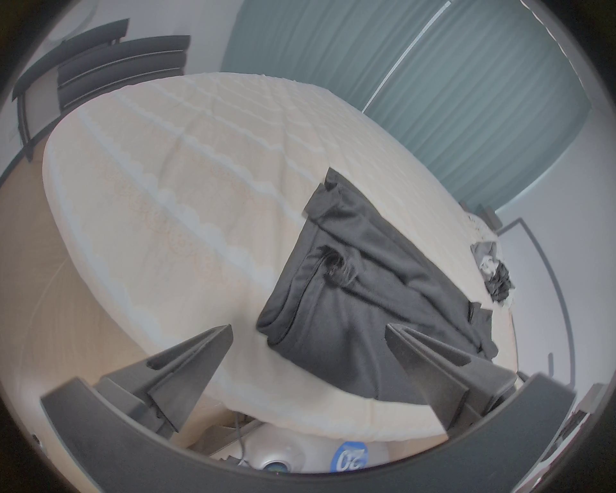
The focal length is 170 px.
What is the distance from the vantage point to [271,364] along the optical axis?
0.315 ft

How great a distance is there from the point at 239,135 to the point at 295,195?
0.126 m

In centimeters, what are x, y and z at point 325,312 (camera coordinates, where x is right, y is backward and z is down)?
(1.5, -12.6, 5.1)

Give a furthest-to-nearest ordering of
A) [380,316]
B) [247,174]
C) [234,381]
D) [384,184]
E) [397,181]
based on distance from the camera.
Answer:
[397,181]
[384,184]
[247,174]
[380,316]
[234,381]

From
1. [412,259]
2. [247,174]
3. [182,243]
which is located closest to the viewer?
[182,243]

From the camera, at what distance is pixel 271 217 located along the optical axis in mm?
154

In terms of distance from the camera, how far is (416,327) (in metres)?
0.161

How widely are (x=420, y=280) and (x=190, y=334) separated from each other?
0.874ft

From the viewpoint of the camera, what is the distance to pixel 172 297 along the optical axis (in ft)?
0.288

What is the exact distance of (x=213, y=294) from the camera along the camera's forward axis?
0.102m

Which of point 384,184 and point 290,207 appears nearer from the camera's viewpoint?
point 290,207

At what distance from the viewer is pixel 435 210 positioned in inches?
18.84

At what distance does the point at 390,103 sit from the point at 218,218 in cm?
168.5

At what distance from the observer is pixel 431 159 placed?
1.214 m

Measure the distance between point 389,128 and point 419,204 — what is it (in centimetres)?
129.4

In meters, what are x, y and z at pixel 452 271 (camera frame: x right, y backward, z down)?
(0.341, -0.313, 0.058)

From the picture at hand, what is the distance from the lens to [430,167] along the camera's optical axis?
4.166 feet

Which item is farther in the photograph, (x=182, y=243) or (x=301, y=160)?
(x=301, y=160)

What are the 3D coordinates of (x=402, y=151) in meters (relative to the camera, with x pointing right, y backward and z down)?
(0.550, -0.802, -0.553)

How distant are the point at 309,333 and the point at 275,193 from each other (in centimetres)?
13.8

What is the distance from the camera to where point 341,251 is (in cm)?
16.4

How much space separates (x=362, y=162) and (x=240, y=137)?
0.269 meters

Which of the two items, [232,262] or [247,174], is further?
[247,174]
